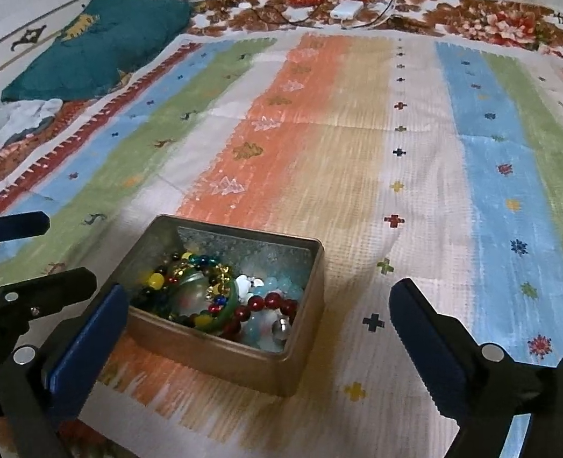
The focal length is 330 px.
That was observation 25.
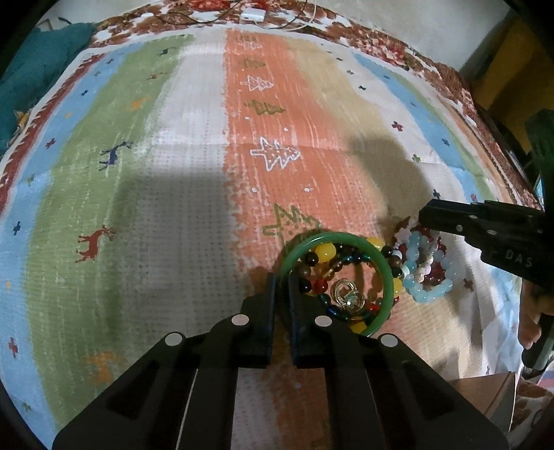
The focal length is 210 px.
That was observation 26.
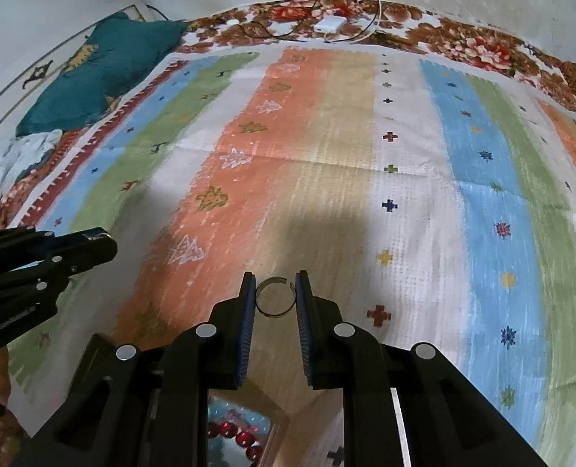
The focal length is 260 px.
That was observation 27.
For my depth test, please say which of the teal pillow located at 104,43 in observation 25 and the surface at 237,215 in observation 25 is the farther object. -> the teal pillow located at 104,43 in observation 25
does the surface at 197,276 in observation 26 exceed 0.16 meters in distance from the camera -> no
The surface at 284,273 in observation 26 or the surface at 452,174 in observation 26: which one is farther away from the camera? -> the surface at 452,174 in observation 26
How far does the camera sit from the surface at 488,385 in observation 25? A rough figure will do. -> 0.06 meters
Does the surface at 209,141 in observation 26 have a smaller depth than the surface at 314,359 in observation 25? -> yes
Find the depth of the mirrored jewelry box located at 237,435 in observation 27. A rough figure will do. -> 0.14 meters
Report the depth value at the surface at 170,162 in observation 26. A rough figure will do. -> 0.14 meters
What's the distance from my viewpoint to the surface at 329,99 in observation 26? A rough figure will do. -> 0.24 meters
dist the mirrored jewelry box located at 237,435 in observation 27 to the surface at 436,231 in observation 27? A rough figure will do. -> 0.24 meters
